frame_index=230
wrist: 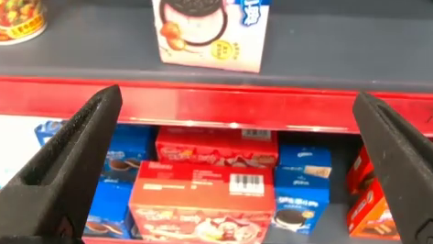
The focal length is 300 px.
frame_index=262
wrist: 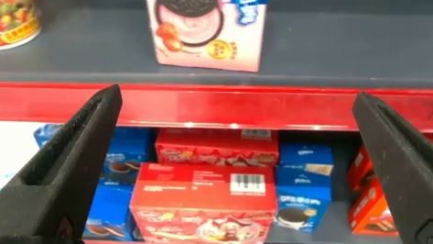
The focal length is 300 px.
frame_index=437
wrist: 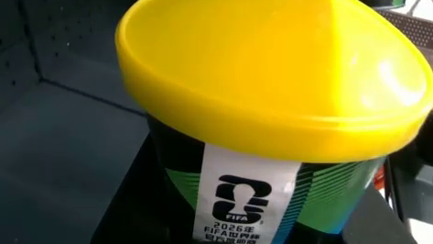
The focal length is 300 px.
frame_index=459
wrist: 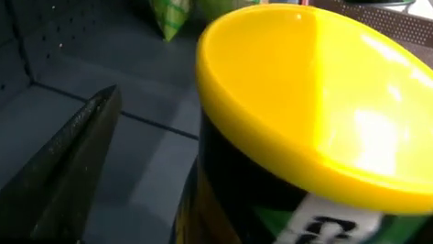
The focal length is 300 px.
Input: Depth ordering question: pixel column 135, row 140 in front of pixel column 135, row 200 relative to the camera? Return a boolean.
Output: False
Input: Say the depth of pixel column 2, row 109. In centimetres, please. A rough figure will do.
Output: Approximately 28 centimeters
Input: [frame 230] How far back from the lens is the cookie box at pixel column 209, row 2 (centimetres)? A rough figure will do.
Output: Approximately 24 centimeters
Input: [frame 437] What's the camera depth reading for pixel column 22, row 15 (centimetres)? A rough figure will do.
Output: Approximately 27 centimeters
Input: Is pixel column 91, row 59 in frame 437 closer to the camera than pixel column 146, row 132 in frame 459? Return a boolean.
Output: False
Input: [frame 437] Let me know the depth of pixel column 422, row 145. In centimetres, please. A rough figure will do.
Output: Approximately 41 centimeters
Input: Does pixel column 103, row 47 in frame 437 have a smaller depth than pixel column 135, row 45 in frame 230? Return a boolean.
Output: False
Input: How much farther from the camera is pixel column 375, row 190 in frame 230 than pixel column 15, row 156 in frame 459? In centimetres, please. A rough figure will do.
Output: 27 centimeters
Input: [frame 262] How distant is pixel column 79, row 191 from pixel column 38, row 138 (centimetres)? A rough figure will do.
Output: Approximately 67 centimeters
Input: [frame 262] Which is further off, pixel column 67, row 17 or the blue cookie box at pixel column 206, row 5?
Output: Pixel column 67, row 17
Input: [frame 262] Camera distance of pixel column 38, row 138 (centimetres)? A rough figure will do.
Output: Approximately 66 centimeters
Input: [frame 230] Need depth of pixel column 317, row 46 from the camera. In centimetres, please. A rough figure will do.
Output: Approximately 31 centimeters
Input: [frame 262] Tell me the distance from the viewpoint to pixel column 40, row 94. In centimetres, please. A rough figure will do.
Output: Approximately 28 centimeters
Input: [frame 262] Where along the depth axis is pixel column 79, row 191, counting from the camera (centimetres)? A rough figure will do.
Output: Approximately 9 centimeters
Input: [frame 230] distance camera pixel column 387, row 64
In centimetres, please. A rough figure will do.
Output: Approximately 29 centimeters
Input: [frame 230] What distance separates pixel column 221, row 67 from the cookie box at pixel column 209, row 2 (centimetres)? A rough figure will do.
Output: Approximately 6 centimeters
